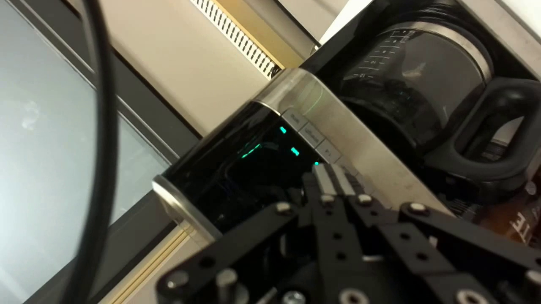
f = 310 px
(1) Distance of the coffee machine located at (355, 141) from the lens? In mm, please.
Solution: Depth: 211 millimetres.
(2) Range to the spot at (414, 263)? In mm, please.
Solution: Close to 86 millimetres.
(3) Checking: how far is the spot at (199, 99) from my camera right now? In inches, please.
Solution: Roughly 23.3 inches.
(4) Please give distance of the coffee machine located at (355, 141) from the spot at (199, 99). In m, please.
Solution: 0.437 metres or so.
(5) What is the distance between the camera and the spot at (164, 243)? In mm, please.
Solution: About 508 millimetres.
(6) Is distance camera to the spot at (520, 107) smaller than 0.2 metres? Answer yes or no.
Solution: No
